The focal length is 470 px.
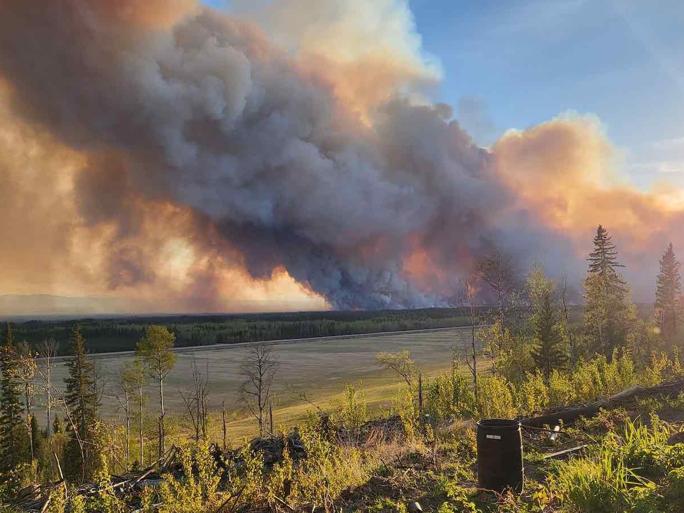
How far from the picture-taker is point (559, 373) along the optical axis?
27.9 meters

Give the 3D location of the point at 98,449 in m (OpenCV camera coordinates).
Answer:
(-19.63, 15.63, 38.54)

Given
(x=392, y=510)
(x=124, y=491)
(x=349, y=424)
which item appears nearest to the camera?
(x=392, y=510)

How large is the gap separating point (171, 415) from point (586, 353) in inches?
1909

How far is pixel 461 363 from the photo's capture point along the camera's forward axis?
72.0 metres

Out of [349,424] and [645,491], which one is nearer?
[645,491]

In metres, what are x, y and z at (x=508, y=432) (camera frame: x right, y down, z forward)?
(2.77, 2.93, 7.65)

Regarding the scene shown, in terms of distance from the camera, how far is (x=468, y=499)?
7568 mm

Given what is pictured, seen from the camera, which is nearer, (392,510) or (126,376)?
(392,510)

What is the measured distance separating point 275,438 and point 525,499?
1280cm

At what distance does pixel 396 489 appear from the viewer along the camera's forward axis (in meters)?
9.10

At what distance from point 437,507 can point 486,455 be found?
1184 mm

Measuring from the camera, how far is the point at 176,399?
73.7 metres

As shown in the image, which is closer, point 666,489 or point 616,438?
point 666,489

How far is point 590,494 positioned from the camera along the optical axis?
5854 millimetres

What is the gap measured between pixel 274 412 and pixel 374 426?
40.5 m

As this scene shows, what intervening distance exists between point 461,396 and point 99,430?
29974 mm

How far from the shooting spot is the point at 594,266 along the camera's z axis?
53438 millimetres

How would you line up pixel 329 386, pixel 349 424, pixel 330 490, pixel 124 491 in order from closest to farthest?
pixel 330 490
pixel 124 491
pixel 349 424
pixel 329 386

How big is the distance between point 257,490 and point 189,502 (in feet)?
4.37

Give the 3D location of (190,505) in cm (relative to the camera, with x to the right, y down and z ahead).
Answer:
(-273, 451, 855)

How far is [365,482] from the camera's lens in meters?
9.76

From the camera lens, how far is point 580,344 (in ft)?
150
